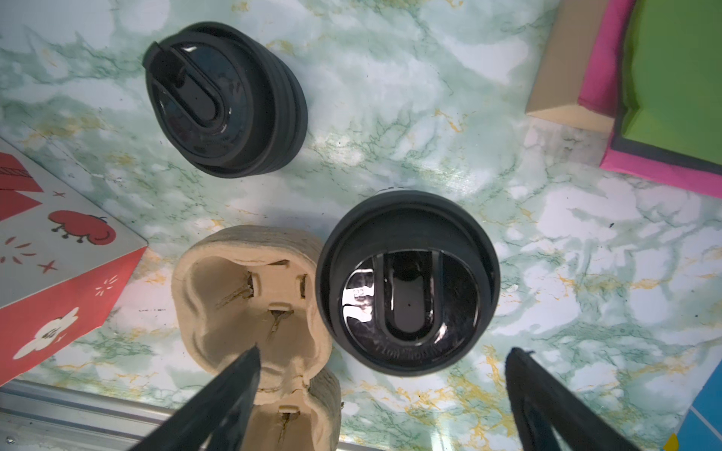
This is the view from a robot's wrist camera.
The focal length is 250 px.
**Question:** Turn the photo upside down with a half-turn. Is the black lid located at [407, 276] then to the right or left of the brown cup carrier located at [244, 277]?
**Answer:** left

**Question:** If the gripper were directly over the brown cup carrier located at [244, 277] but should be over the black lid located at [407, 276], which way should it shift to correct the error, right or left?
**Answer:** right

